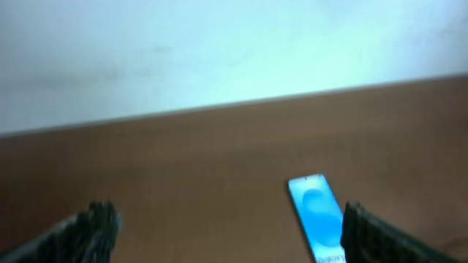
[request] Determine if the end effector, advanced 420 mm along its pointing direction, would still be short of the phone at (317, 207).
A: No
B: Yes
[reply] A: No
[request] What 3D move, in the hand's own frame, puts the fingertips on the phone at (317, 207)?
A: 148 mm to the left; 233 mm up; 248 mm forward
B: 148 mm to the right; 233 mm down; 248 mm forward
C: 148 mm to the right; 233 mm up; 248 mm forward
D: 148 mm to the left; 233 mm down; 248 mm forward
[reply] B: 148 mm to the right; 233 mm down; 248 mm forward
